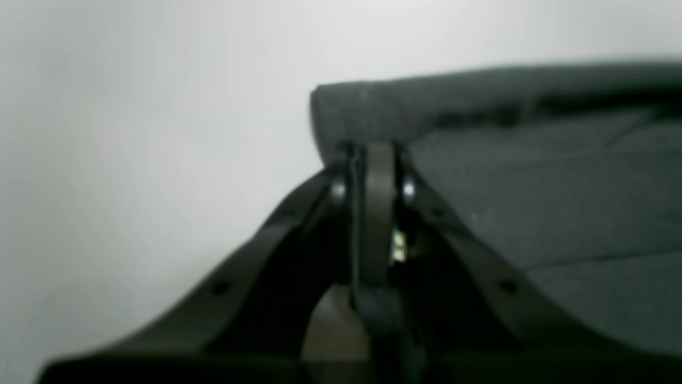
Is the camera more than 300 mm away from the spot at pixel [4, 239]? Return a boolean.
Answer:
false
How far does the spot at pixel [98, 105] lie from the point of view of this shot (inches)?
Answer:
Roughly 5.3 in.
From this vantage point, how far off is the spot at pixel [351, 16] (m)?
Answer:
Depth: 0.124 m.
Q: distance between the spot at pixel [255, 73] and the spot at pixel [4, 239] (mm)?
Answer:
It comes to 132 mm.
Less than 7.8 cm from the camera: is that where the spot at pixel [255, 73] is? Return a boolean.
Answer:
false
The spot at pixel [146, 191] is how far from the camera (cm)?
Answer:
Roughly 14.3 cm from the viewpoint.
